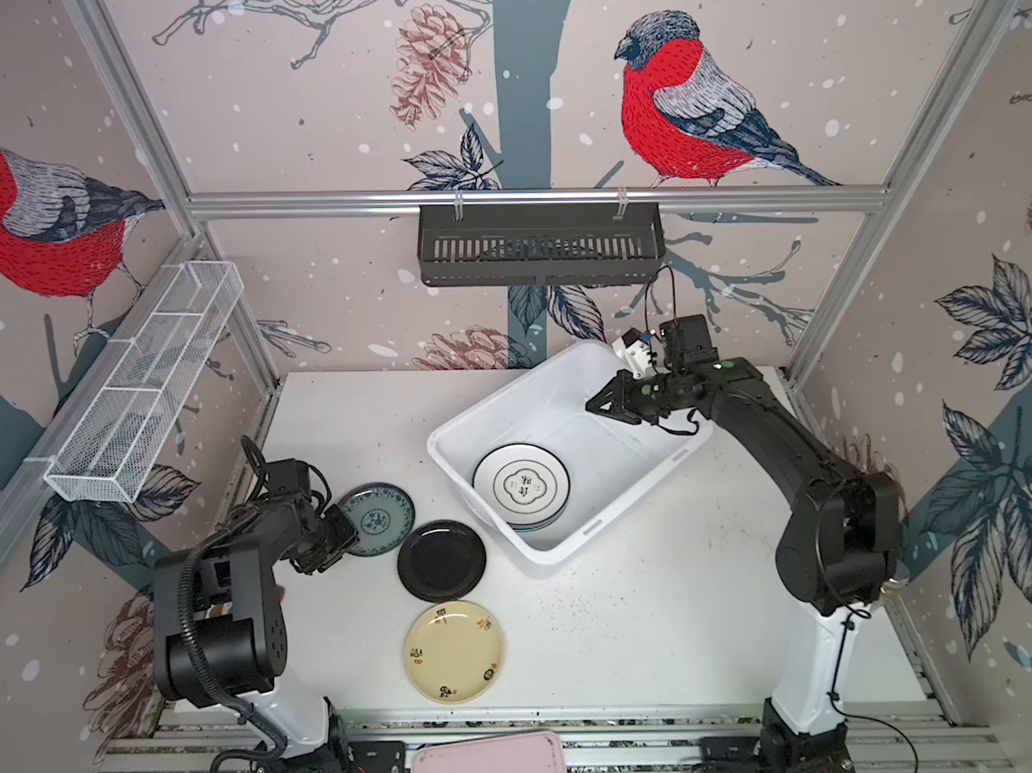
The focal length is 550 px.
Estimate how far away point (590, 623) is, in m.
0.884
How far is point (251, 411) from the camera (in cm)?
123.7
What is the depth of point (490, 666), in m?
0.830
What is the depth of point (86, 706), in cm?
74.2
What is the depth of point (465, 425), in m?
0.966
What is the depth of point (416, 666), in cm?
83.3
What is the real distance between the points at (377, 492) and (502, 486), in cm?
23.5
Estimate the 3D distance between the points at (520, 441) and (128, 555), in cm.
68.0
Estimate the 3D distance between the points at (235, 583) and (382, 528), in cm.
50.8
